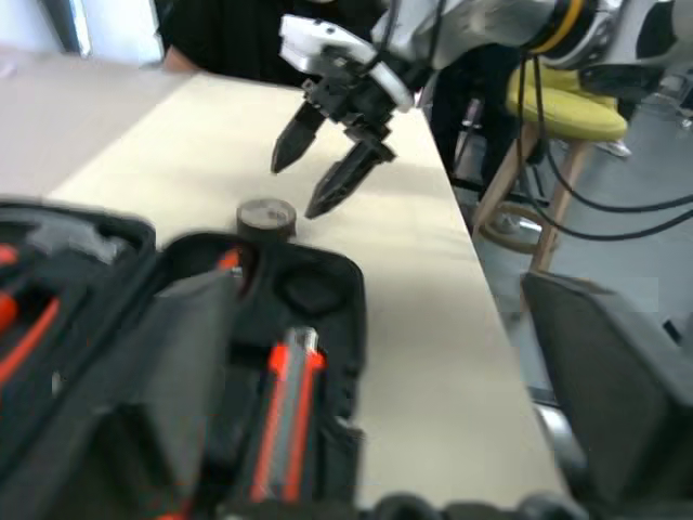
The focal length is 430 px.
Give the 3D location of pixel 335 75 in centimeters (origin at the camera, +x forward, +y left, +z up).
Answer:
(29.8, 0.8, 13.1)

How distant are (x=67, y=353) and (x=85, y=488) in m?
0.179

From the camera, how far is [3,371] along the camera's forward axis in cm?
19.3

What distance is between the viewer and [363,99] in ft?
0.999

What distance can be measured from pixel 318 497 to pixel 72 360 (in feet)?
0.429

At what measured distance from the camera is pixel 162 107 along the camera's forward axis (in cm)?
53.1

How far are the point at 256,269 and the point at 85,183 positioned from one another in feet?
0.662

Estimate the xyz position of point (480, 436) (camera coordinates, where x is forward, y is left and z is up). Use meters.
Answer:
(0.234, -0.074, -0.096)

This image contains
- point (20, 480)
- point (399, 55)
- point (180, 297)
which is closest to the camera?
point (20, 480)

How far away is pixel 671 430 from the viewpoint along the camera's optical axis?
60 millimetres

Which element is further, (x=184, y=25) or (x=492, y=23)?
(x=184, y=25)

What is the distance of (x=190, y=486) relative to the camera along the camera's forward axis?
0.245 ft

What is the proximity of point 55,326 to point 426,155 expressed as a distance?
1.458ft

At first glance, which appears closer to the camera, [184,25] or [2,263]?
[2,263]

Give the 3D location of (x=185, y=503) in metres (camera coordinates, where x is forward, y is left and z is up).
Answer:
(0.074, 0.028, -0.042)

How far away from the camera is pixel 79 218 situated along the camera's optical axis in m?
0.280

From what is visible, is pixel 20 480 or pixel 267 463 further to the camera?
pixel 267 463

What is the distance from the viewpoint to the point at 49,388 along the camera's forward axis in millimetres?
188

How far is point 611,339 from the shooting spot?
0.070 m

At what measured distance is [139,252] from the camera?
0.271 m

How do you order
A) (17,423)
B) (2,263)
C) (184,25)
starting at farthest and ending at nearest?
1. (184,25)
2. (2,263)
3. (17,423)

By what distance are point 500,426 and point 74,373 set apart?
22.3 centimetres
